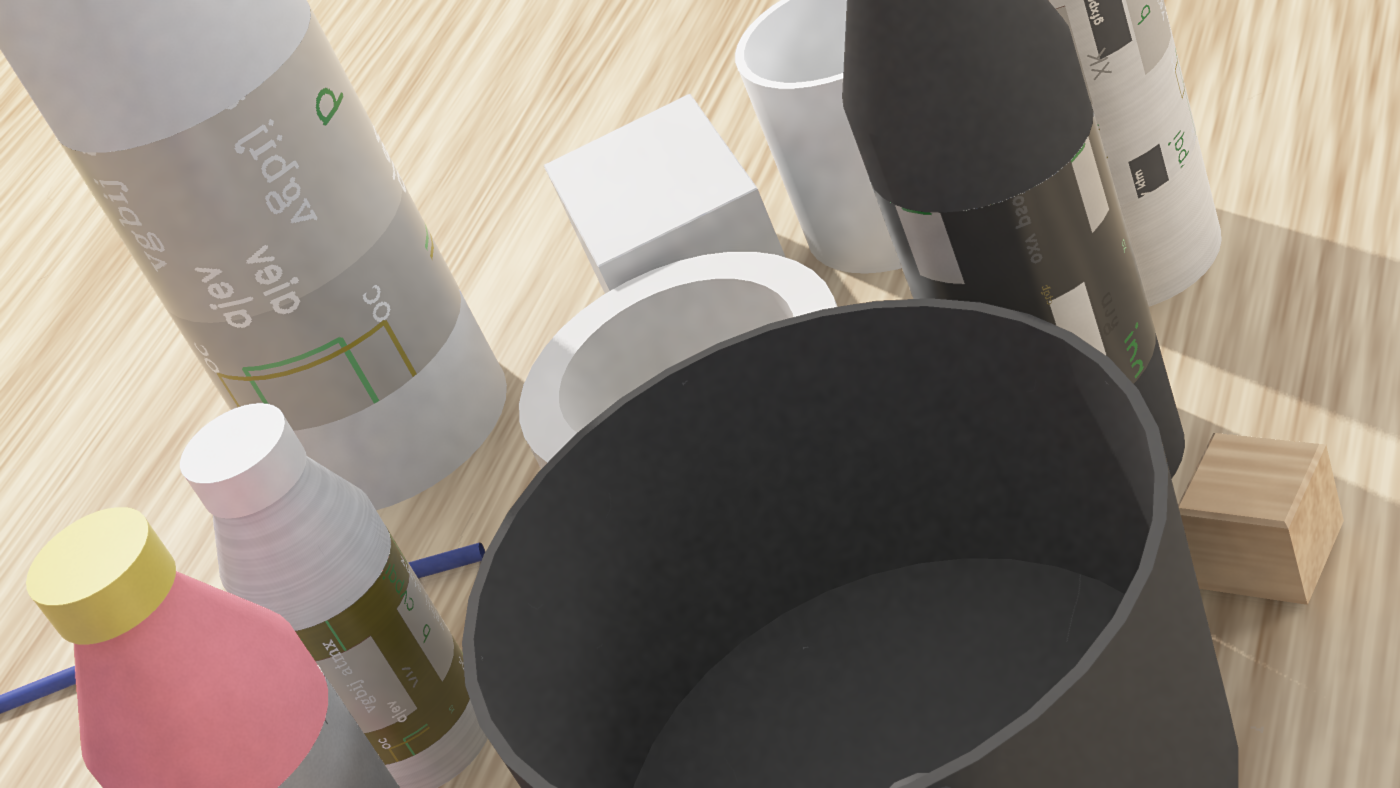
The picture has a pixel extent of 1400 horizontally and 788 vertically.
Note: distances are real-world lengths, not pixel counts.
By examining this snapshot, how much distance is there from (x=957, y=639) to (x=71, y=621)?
0.24m

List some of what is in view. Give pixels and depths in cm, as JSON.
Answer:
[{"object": "block", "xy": [1261, 516], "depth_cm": 54.2}]

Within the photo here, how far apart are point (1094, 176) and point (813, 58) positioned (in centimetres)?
21.6

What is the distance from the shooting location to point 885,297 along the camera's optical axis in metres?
0.72

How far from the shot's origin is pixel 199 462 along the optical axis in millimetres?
561

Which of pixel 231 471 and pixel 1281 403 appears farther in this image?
pixel 1281 403

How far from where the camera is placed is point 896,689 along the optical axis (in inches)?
22.73

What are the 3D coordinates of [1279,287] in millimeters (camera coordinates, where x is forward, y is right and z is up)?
(652, 176, 32)

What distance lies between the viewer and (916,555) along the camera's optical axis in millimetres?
609

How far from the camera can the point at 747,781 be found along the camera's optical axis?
0.57 m

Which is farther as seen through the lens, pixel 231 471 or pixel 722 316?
pixel 722 316

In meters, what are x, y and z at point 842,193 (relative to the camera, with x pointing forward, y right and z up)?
(0.710, 0.047, 0.066)

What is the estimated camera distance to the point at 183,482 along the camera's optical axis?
2.558ft

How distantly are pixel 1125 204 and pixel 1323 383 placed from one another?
3.12 inches

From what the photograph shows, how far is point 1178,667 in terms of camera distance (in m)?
0.47

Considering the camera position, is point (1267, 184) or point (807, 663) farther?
point (1267, 184)

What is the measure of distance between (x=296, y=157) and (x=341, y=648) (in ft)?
0.53

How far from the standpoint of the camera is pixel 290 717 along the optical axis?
0.50 meters
